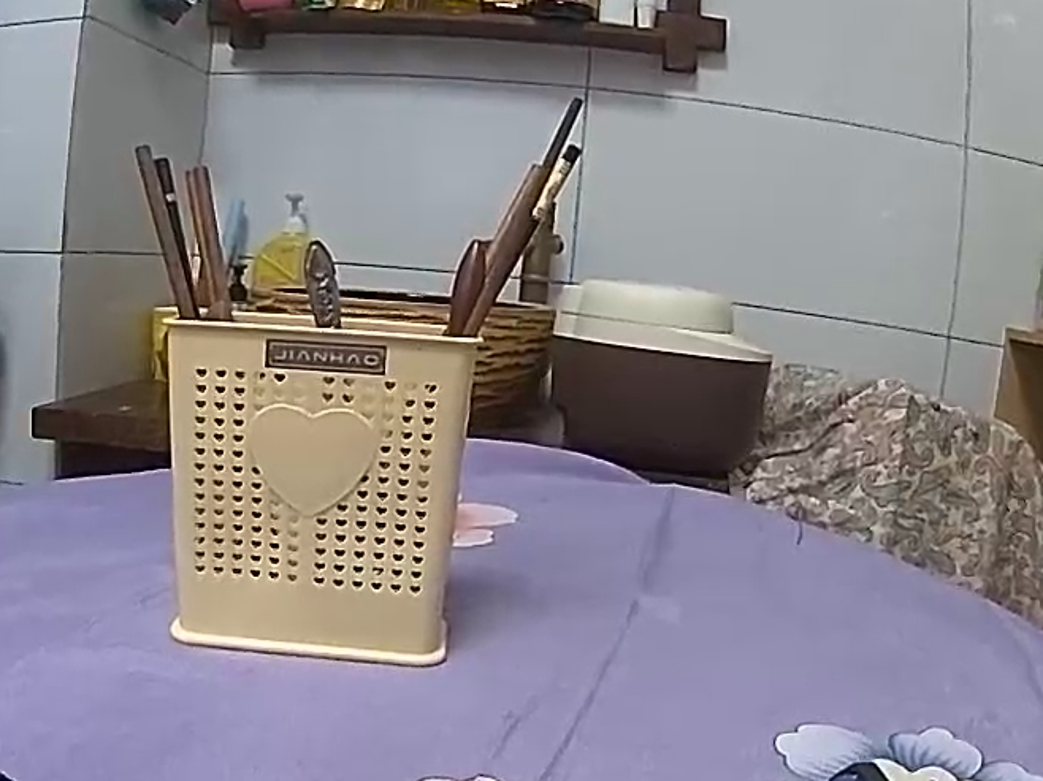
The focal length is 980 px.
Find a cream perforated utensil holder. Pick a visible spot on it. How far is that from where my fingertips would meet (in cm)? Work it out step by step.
Where the fingertips would meet: at (430, 764), depth ≈ 12.9 cm
Cream perforated utensil holder: at (313, 449), depth ≈ 43.1 cm
Ahead = object depth - fingertip depth = 43.1 - 12.9 = 30.2 cm
Right of the fingertips ≈ -5.0 cm
Down from the fingertips ≈ -5.7 cm
Straight-line distance = sqrt(ahead^2 + right^2 + down^2) = sqrt(30.2^2 + (-5.0)^2 + (-5.7)^2) = 31.1 cm
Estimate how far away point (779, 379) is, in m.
1.060
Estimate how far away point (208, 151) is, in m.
1.453
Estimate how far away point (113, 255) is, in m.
1.234
